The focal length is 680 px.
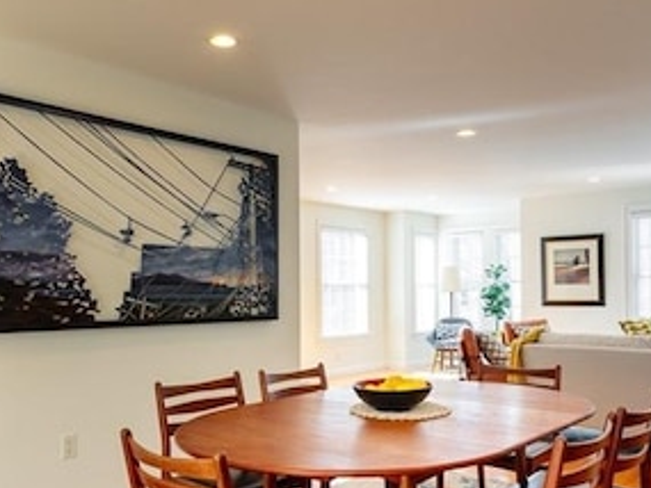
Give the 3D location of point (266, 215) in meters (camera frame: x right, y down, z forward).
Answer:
(-0.38, -0.17, 4.33)

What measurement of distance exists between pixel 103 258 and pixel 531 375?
7.18ft

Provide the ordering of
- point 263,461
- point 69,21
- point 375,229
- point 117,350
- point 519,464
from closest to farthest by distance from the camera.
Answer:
point 263,461, point 519,464, point 69,21, point 117,350, point 375,229

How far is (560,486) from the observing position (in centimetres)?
168

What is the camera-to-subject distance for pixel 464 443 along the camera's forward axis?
198 cm

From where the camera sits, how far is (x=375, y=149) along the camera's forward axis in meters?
5.58

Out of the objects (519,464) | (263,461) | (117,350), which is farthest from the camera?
(117,350)

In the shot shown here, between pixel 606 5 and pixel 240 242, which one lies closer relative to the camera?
pixel 606 5

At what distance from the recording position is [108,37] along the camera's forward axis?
3.17m

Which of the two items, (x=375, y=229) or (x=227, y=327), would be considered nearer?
(x=227, y=327)

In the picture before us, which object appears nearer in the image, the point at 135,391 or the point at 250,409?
the point at 250,409

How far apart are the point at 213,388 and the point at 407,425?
40.0 inches

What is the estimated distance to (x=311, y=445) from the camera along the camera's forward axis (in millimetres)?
1991

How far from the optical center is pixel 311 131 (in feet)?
16.2

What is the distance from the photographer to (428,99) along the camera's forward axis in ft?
13.6

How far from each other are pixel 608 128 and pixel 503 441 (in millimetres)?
3642

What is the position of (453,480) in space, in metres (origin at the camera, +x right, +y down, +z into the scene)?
(0.80, 1.47, 4.12)

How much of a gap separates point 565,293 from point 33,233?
22.2ft

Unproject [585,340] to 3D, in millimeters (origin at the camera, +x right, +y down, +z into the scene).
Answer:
(1870, 705, 4818)

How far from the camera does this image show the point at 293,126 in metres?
4.62

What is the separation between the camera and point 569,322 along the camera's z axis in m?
8.35

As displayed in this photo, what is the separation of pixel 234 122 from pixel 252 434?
98.5 inches

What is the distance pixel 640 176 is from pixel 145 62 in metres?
5.60
